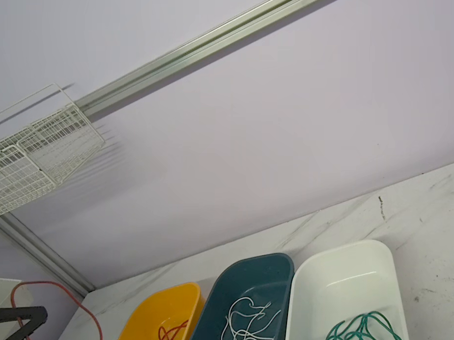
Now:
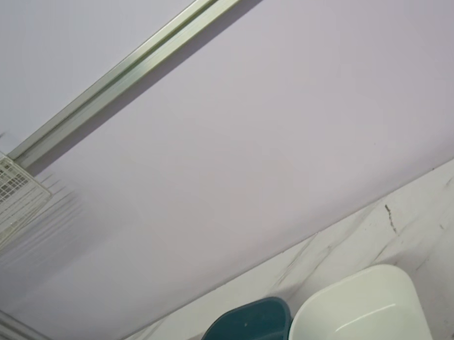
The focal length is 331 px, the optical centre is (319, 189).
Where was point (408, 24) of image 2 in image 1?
[420, 54]
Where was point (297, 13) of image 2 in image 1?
[334, 30]
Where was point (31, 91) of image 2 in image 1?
[104, 54]
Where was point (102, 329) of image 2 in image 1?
[118, 264]
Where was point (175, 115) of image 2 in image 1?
[219, 93]
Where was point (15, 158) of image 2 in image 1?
[81, 107]
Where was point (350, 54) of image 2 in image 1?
[370, 69]
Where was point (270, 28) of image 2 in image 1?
[309, 38]
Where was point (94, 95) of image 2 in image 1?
[157, 67]
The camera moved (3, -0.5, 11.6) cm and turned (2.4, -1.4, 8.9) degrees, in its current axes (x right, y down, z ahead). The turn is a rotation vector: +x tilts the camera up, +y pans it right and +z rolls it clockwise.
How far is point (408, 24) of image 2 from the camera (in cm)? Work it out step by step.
Same point in image 1: (420, 54)
Lens distortion: small, but non-square pixels can throw off triangulation
Estimated depth ~ 47.8 cm
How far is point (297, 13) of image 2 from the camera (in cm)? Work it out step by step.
Same point in image 1: (334, 30)
Lens distortion: small, but non-square pixels can throw off triangulation
Estimated depth ~ 46.0 cm
